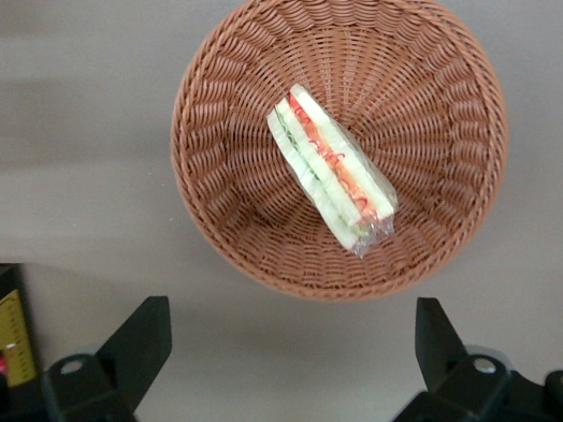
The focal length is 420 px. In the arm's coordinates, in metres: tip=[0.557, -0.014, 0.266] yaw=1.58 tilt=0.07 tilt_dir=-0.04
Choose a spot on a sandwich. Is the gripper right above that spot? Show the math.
Sandwich: at (330, 168)
Where the gripper would land: (311, 186)
Offset right in the image ≈ 0.015 m
Offset up in the image ≈ 0.014 m
Image right, in the arm's axes = (cos(yaw), sin(yaw)) = (cos(1.58), sin(1.58)) = (-0.009, 1.000)
Image up, in the arm's axes = (-sin(yaw), cos(yaw)) = (-1.000, -0.009)
Move = offset right × image right + offset up × image up = 0.015 × (-0.009, 1.000) + 0.014 × (-1.000, -0.009) = (-0.014, 0.015) m
New position = tip + move = (0.557, -0.014) + (-0.014, 0.015) = (0.543, 0.001) m
Distance to move = √((-0.014)² + 0.015²) = 0.021 m
Lined up (within 0.02 m)? 0.021 ≥ 0.02, so no
